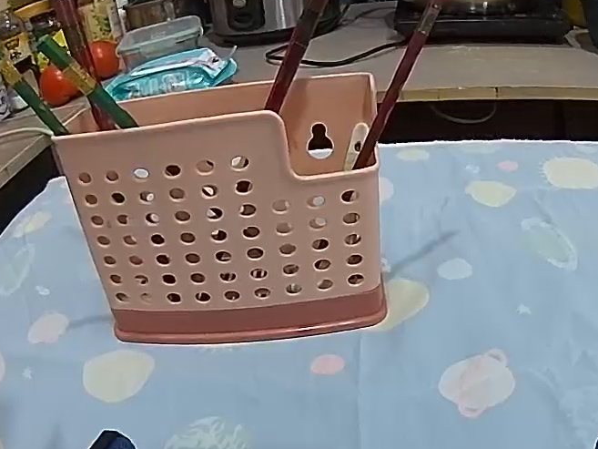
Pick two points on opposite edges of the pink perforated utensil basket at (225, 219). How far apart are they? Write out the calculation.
True size ≈ 15.8 cm
Opposite edges: (210, 89), (236, 340)
Size in the image = √((236 - 210)² + (340 - 89)²) = 252 px
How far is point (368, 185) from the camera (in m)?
0.310
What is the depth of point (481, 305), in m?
0.358
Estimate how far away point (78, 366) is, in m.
0.333
